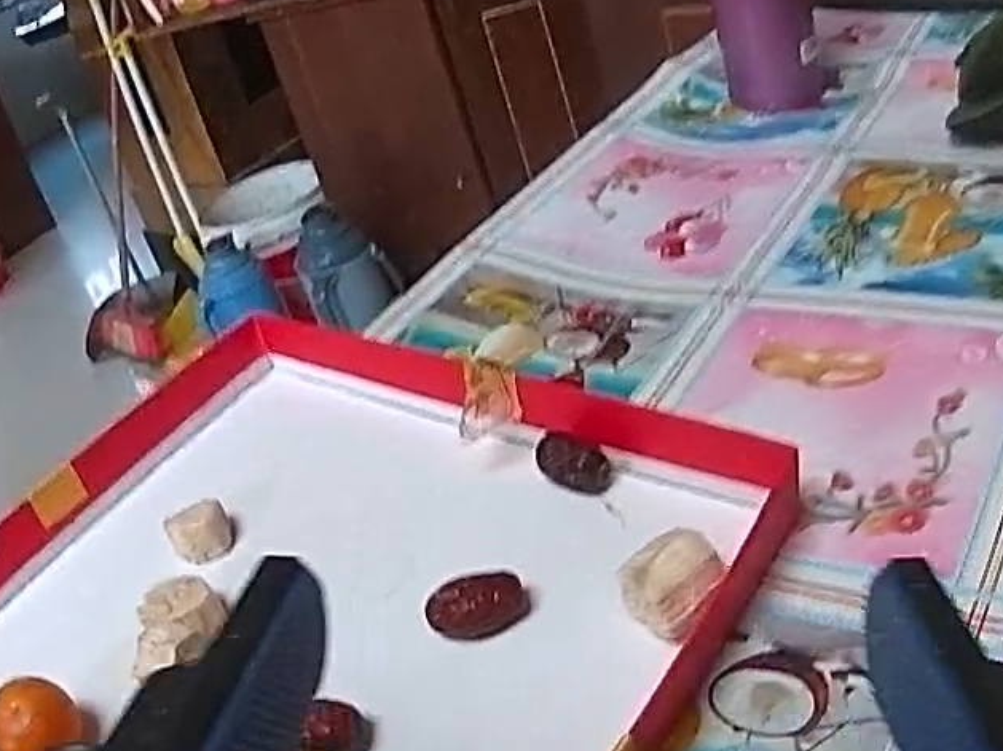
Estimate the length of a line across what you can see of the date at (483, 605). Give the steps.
Actual span ≈ 3.1 cm
Opposite edges: (424, 605), (530, 605)
Span in pixels = 530 - 424 = 106 px
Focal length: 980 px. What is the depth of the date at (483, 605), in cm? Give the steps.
Distance = focal length * actual span / span in pixels = 980 * 3.1 / 106 = 28.7 cm
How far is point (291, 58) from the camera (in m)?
1.719
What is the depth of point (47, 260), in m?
3.075
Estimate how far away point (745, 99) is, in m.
0.608
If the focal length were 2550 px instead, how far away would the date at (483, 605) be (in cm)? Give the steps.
Distance = focal length * actual span / span in pixels = 2550 * 3.1 / 106 = 74.6 cm
